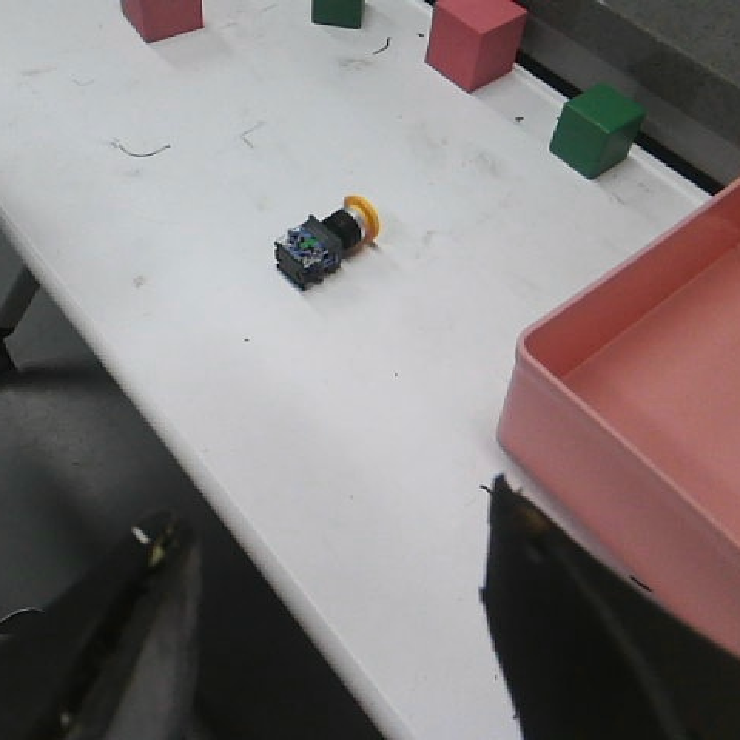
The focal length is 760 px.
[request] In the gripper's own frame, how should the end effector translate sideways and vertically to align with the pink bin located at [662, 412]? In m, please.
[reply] 0.216 m to the right, then 0.142 m down
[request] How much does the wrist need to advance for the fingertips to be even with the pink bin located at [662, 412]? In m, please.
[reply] ~0.359 m
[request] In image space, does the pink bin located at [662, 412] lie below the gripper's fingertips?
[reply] no
